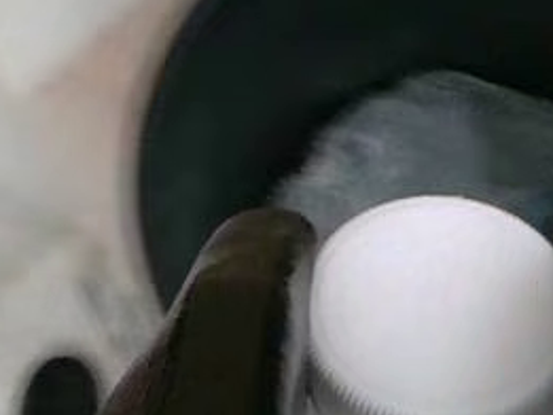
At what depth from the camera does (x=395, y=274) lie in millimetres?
90

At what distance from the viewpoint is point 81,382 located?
687 millimetres

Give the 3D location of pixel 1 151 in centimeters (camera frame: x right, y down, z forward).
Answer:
(-23.8, -4.9, 74.7)

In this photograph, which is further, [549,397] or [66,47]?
[66,47]

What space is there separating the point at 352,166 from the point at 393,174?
3.0 cm

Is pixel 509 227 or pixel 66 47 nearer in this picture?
pixel 509 227

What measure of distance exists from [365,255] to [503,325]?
1.6cm

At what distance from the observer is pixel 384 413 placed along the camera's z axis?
0.08m

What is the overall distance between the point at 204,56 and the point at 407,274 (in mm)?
363

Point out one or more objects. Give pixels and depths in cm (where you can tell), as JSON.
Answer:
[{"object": "black rubbish bin", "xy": [221, 13], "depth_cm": 43.1}, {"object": "clear plastic bottle", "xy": [446, 373]}]

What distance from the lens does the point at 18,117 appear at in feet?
2.46

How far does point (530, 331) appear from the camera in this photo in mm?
85

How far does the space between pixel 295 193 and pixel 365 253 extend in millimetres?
547

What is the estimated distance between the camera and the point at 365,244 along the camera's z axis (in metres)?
0.09

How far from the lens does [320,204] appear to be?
0.64m

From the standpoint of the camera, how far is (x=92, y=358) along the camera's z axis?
0.70 m

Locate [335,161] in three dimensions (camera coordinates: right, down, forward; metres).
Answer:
(0.043, -0.034, 0.634)
